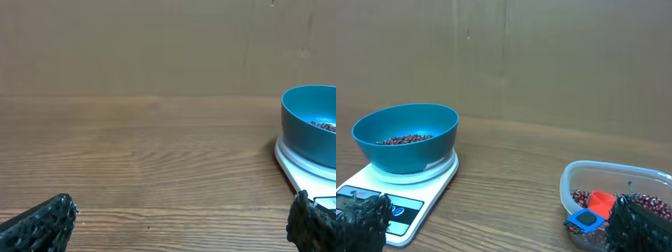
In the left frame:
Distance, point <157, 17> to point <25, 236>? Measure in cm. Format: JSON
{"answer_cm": 54.3}
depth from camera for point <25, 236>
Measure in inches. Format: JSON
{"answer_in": 2.8}
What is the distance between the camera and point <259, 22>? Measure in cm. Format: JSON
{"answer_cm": 52.1}
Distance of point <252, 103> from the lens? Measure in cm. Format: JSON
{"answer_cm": 56.0}
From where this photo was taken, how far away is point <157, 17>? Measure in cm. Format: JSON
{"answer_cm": 53.3}
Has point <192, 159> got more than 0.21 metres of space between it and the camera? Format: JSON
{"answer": true}
